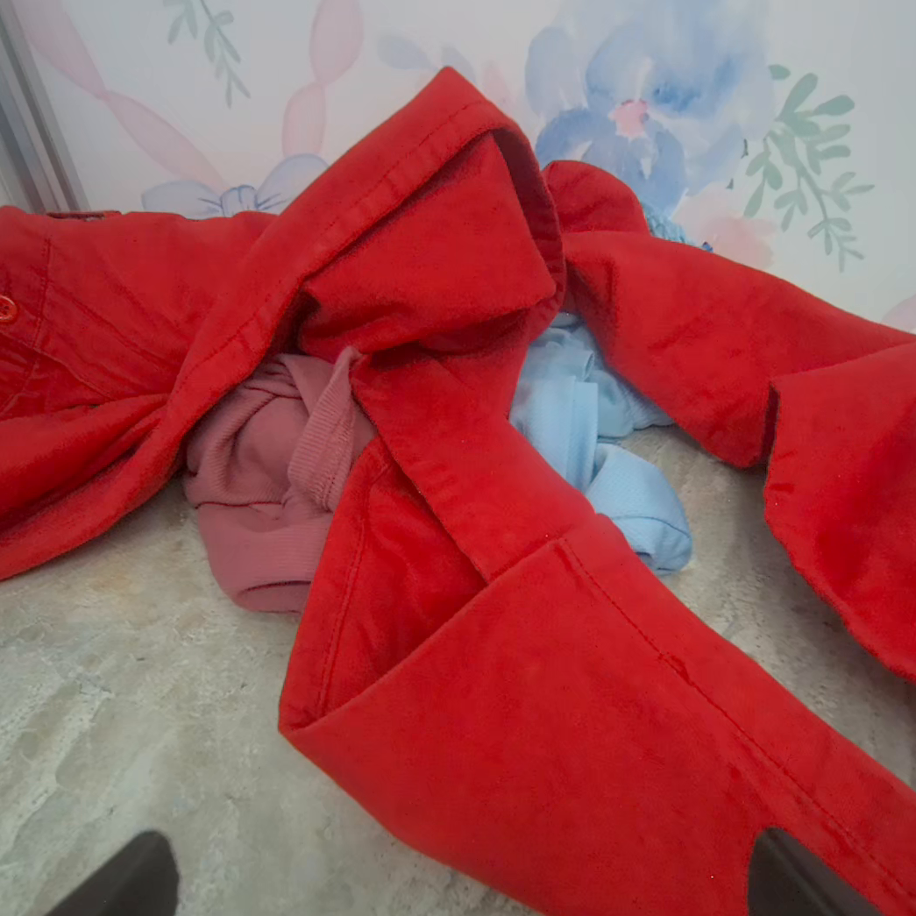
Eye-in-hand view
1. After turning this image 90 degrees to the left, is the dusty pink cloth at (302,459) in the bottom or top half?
bottom
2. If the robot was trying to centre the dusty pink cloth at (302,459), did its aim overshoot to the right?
yes
